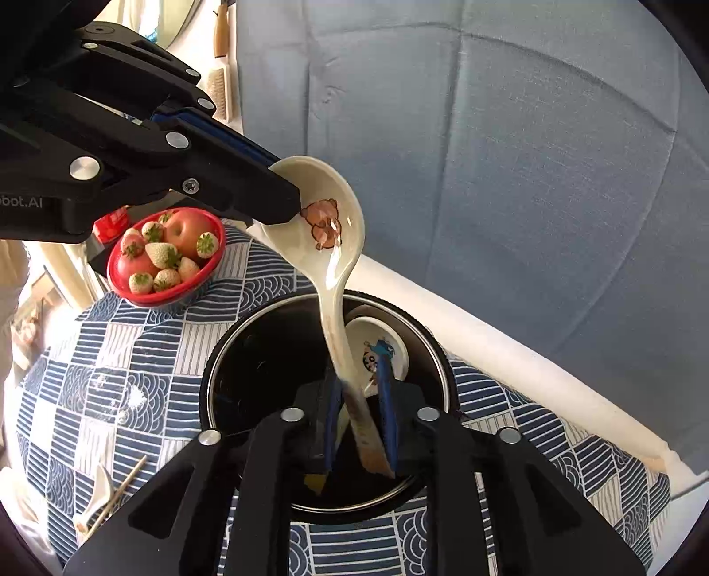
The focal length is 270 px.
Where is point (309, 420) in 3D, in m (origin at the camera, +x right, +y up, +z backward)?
(-0.013, -0.039, -0.077)

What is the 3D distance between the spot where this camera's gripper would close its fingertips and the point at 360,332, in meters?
0.019

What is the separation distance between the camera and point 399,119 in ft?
0.773

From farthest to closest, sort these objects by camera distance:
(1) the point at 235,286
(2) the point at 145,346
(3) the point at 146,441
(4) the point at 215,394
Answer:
(1) the point at 235,286, (2) the point at 145,346, (3) the point at 146,441, (4) the point at 215,394

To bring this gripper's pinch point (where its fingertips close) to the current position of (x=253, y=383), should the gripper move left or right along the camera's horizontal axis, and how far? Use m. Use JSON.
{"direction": "left", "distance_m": 0.052}

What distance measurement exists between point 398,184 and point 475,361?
222 millimetres

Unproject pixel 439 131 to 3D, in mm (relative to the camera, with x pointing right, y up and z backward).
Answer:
(83, 157, -219)

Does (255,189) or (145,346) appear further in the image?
(145,346)

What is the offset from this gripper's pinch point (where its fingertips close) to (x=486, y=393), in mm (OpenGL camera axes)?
(145, -71, -131)

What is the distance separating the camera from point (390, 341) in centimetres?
13.1

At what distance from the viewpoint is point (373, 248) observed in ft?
1.240

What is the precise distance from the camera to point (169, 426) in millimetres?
212

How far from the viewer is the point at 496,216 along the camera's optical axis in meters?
0.234

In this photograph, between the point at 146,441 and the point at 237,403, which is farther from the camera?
the point at 146,441

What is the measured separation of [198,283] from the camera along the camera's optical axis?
0.934 ft

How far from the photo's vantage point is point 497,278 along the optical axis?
0.273 meters

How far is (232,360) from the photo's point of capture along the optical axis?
11.3 centimetres

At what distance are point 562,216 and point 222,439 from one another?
280 millimetres

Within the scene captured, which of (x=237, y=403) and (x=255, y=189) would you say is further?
(x=237, y=403)

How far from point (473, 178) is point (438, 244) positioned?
0.307 ft

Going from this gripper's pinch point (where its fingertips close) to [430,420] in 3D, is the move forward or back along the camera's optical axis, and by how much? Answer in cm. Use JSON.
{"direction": "back", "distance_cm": 5.6}

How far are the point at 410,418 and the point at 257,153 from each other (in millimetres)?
99

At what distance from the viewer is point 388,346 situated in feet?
0.433

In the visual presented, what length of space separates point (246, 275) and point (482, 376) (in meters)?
0.335

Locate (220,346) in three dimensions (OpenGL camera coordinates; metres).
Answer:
(-0.059, -0.023, -0.109)

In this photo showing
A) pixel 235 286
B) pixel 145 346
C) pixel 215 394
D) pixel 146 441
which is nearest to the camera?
pixel 215 394

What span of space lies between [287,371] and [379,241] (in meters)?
0.255
